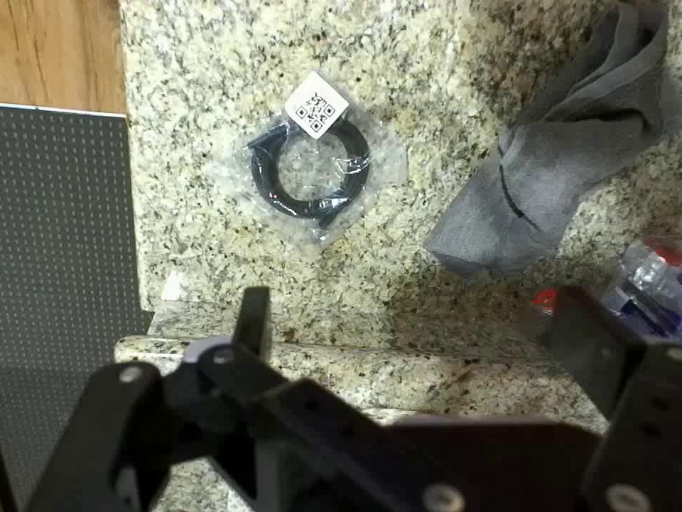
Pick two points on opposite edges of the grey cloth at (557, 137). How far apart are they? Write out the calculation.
Real size ≈ 11.7 cm
Endpoints: (523, 109), (608, 180)
Size in the image = √((608 - 523)² + (180 - 109)²) = 111 px
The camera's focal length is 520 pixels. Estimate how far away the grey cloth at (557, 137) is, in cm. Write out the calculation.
Distance = focal length × real size / size in the image = 520 × 11.7 / 111 = 54.8 cm
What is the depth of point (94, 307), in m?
1.72
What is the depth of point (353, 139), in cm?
56.6
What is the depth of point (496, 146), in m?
0.59
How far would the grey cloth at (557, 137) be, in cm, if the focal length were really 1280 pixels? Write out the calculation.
Distance = focal length × real size / size in the image = 1280 × 11.7 / 111 = 134.9 cm
